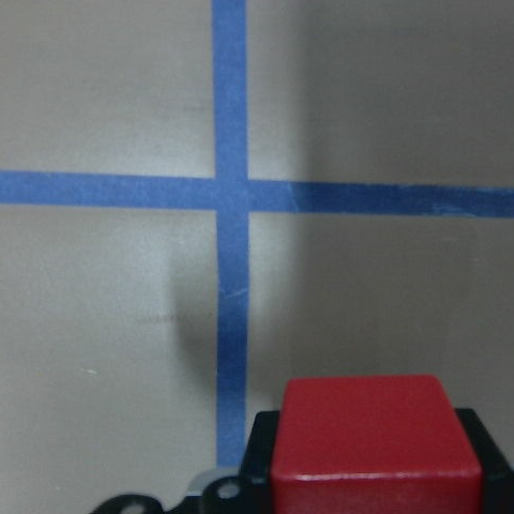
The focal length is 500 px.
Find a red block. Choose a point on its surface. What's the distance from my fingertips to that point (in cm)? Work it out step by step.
Where the fingertips would meet: at (363, 437), depth ≈ 16.0 cm
Red block: at (373, 444), depth ≈ 13.2 cm
Forward = object depth - fingertip depth = 13.2 - 16.0 = -2.8 cm
Right of the fingertips ≈ 0.0 cm
Down from the fingertips ≈ -0.8 cm
Straight-line distance = sqrt(forward^2 + right^2 + down^2) = sqrt((-2.8)^2 + 0.0^2 + (-0.8)^2) = 2.9 cm
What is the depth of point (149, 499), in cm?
10.7
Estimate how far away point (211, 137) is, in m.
0.17
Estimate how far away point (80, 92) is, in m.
0.16
